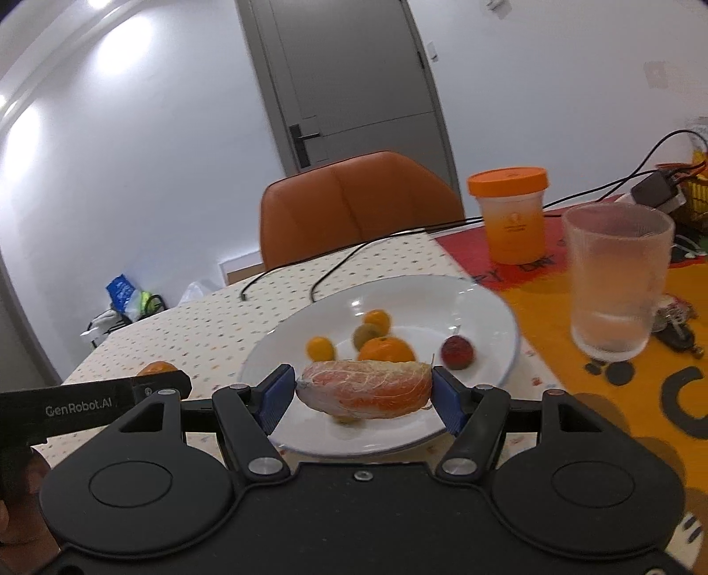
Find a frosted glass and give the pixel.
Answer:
(615, 283)

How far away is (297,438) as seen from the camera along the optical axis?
18.3cm

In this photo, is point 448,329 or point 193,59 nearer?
point 448,329

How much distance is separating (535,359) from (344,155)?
1578mm

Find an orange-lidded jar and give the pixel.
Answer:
(511, 212)

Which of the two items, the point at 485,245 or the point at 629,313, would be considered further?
the point at 485,245

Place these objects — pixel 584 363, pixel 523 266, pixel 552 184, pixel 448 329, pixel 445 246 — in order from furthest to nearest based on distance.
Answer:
pixel 552 184
pixel 445 246
pixel 523 266
pixel 448 329
pixel 584 363

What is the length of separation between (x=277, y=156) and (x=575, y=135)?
1369 mm

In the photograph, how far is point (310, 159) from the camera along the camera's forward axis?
1.576 m

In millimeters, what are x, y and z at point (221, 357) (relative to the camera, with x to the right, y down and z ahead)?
(-160, 73, 346)

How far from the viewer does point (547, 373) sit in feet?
0.639

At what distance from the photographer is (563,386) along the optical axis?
0.599 feet

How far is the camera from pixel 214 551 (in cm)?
3.4

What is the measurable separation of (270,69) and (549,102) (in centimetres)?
134.4

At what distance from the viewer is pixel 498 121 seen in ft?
3.400

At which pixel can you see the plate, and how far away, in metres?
[478,310], 0.248 metres

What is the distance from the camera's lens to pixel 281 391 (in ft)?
0.372

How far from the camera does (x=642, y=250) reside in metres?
0.141

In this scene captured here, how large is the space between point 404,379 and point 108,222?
217.9 centimetres

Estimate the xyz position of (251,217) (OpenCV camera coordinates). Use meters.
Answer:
(-0.599, -0.402, 1.667)

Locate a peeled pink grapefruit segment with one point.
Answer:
(364, 389)

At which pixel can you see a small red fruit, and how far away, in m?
(456, 351), 0.221 m
